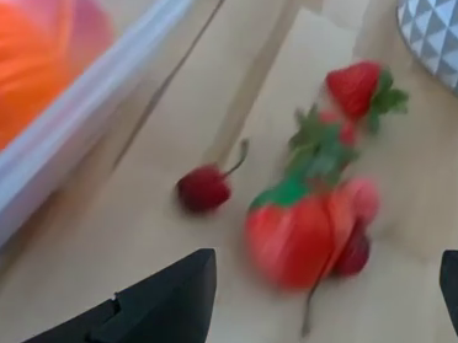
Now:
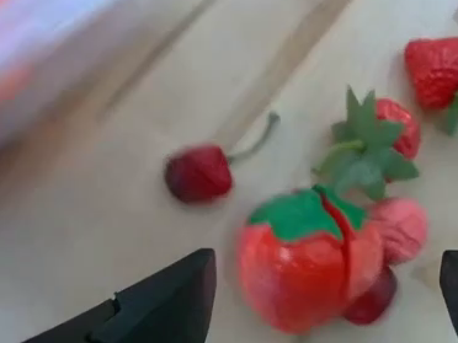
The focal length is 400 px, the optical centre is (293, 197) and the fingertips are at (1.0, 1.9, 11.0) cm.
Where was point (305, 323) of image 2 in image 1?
[311, 277]
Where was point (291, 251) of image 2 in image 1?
[290, 219]
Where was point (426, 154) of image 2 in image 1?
[361, 147]
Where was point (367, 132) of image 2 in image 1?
[317, 134]
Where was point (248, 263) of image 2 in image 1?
[258, 240]
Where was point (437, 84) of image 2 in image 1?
[355, 95]
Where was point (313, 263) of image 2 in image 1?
[307, 226]
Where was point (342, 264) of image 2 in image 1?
[328, 226]
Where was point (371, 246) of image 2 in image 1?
[345, 210]
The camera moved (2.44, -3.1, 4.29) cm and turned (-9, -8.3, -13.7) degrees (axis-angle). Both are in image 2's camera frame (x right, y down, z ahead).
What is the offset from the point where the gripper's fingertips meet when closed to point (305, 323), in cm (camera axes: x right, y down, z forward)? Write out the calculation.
In image 1: (311, 277)
Lens distortion: small
Corrected for the turn = (311, 277) rotated by (9, 8.3, 13.7) degrees = (356, 223)
Parallax in y = 223 - 323 = -100 px
Pixels from centre = 223 - 197 = 26 px
Depth = (focal length × move down - pixels from centre × move ahead) / parallax = (400 × (-3.1) - 26 × 4.29) / (-100) = (-1240 - 111.54) / (-100) = -1351.54 / (-100) = 13.5 cm
Right of the camera = (x - centre x) × depth / focal length = (305 - 293) × 13.5 / 400 = 0.4 cm
Down from the camera = (y - centre y) × depth / focal length = (323 - 197) × 13.5 / 400 = 4.3 cm
Offset = (right, down, depth) - fingertips = (0.4, 4.3, 13.5) - (1.0, 1.9, 11.0) = (-0.6, 2.4, 2.5) cm
Is that point where the fingertips would close? no
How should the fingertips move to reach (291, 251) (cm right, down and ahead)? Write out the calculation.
In image 1: (290, 219)
Lens distortion: small
Corrected for the turn = (290, 219) rotated by (9, 8.3, 13.7) degrees = (350, 162)
Parallax in y = 162 - 251 = -89 px
Pixels from centre = 162 - 197 = -35 px
Depth = (focal length × move down - pixels from centre × move ahead) / parallax = (400 × (-3.1) - (-35) × 4.29) / (-89) = (-1240 - (-150.15)) / (-89) = -1089.85 / (-89) = 12.2 cm
Right of the camera = (x - centre x) × depth / focal length = (291 - 293) × 12.2 / 400 = -0.1 cm
Down from the camera = (y - centre y) × depth / focal length = (251 - 197) × 12.2 / 400 = 1.6 cm
Offset = (right, down, depth) - fingertips = (-0.1, 1.6, 12.2) - (1.0, 1.9, 11.0) = (-1.1, -0.3, 1.2) cm
Is that point where the fingertips would close? maybe
